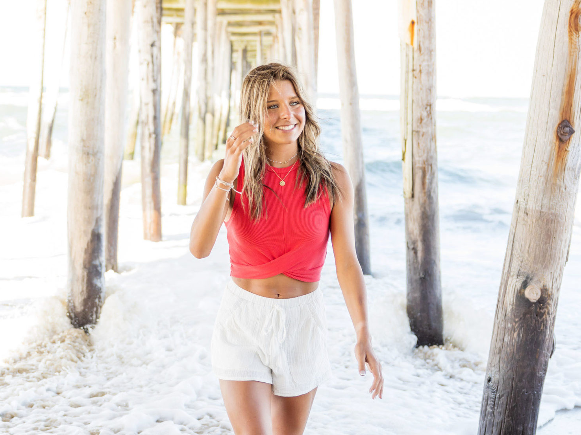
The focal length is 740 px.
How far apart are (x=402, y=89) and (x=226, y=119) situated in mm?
18936

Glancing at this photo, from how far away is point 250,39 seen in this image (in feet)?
83.8

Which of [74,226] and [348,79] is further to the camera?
[348,79]

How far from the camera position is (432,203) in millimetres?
5195

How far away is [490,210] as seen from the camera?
1599 centimetres

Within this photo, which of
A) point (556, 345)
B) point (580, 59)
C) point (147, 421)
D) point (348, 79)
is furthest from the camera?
point (348, 79)

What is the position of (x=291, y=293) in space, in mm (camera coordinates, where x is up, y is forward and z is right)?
(-233, 2278, 2)

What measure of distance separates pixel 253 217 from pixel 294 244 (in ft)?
0.49

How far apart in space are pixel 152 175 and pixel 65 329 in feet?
11.9

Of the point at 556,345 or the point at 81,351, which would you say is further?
the point at 556,345

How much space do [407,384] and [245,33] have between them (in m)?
20.6

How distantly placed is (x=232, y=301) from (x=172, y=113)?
857 inches

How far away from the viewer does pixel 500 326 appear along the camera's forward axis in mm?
3231

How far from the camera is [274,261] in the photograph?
7.38 feet

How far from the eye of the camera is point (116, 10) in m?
6.62

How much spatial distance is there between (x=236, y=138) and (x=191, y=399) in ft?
8.07

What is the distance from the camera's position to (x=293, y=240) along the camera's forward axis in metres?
2.28

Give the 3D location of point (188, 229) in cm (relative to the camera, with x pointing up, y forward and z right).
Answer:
(-15, 942, -130)

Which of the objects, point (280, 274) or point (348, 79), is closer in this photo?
point (280, 274)

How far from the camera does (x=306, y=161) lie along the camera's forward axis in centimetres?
235

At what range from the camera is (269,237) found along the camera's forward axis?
228cm

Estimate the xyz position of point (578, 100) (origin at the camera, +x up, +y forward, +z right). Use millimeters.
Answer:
(459, 2977, 1115)

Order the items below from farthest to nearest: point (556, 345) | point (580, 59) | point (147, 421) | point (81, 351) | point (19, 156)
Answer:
point (19, 156)
point (556, 345)
point (81, 351)
point (147, 421)
point (580, 59)
